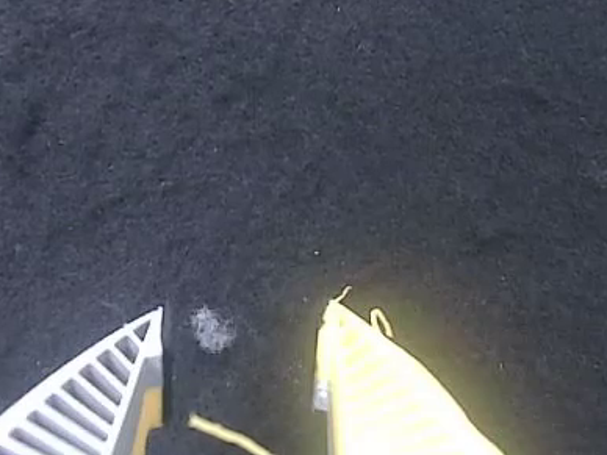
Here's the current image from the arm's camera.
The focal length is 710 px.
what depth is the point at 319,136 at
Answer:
~0.202 meters
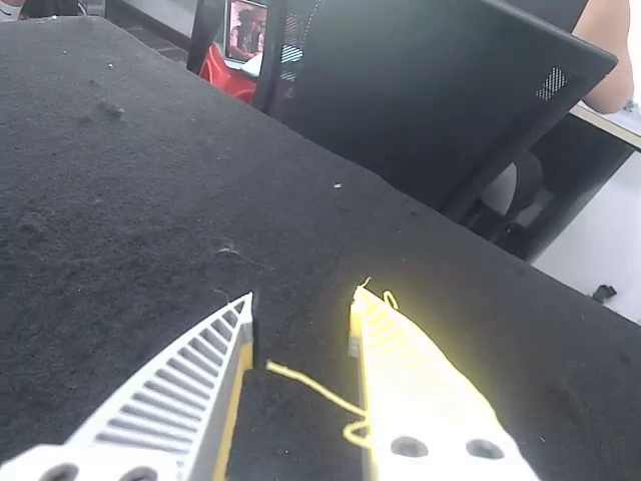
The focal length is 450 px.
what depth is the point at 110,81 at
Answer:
~0.445 meters
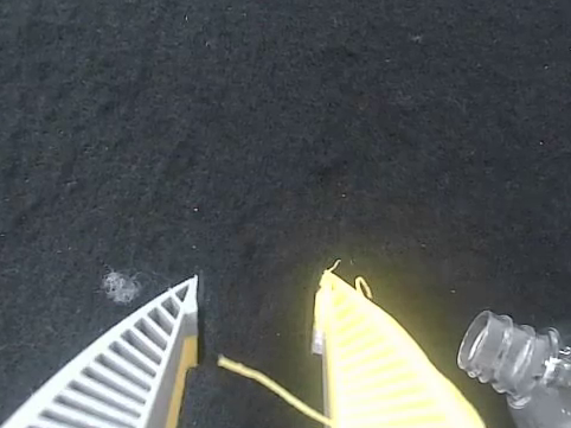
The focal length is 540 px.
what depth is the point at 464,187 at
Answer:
~0.192 meters
